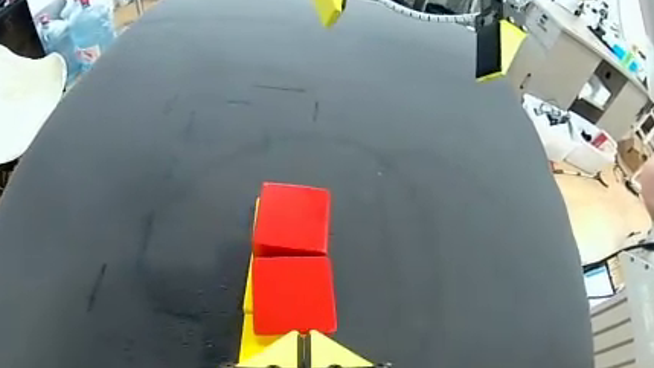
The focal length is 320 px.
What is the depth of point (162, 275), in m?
0.232
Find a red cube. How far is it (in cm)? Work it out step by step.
Position in the image: (293, 286)
Opposite edges: (254, 297), (333, 294)
Size in pixels = sqrt((333 - 254)**2 + (297 - 294)**2) = 79 px
Actual size ~ 3.0 cm
Depth = focal length * actual size / size in pixels = 320 * 3.0 / 79 = 12.2 cm
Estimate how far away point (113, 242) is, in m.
0.241
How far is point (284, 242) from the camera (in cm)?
13.1
